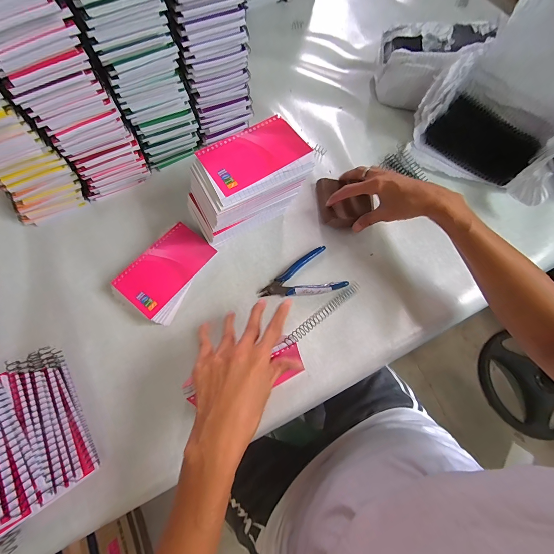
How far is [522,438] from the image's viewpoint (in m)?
1.12

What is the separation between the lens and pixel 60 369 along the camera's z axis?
0.37m

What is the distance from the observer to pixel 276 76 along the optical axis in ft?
1.97

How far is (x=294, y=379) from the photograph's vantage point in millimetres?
379

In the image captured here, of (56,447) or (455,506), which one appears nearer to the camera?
(455,506)

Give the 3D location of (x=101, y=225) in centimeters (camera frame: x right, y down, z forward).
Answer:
(-27.7, -8.1, 45.9)

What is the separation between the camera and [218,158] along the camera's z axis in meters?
0.36

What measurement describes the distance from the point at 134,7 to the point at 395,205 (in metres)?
0.37

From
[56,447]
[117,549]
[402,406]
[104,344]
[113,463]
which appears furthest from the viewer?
[117,549]

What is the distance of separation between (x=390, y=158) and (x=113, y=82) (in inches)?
17.07

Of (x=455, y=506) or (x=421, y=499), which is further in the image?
(x=421, y=499)

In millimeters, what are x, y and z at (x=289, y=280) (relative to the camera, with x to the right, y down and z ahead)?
(18, 5, 427)

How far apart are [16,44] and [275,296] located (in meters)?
0.38

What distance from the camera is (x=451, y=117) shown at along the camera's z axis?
52.5 centimetres

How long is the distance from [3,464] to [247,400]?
8.43 inches

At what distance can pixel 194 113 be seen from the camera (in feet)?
1.47

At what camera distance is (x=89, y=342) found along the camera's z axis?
38.8cm

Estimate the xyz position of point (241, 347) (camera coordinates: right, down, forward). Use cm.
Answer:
(-3.6, 7.2, 29.5)

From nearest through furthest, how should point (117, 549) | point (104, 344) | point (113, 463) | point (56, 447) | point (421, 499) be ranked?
point (421, 499) < point (56, 447) < point (113, 463) < point (104, 344) < point (117, 549)

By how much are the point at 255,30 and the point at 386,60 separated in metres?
0.38

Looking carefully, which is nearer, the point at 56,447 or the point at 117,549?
the point at 56,447

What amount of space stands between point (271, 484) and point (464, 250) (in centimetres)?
49.6

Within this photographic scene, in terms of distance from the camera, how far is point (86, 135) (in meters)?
0.38
